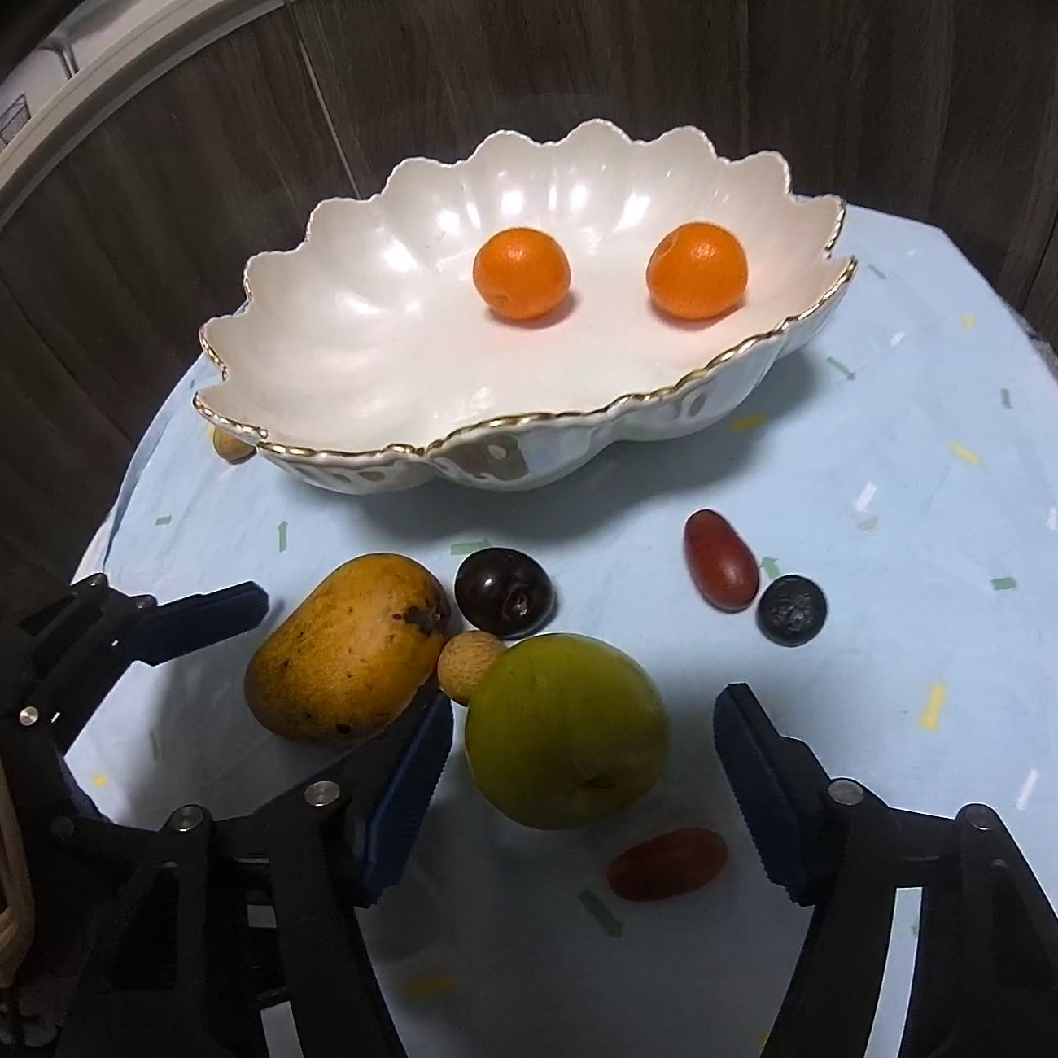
From the image, the width of the red oblong fruit at (721, 563) is estimated at 0.02 meters.
Of the green fruit at (567, 725) and the red oblong fruit at (721, 563), the more distant from the viewpoint is the red oblong fruit.
The width of the dark plum at (504, 592) is 0.03 meters.
From the camera's viewpoint, the closer of the white scalloped bowl and the dark plum at (504, 592) is the dark plum.
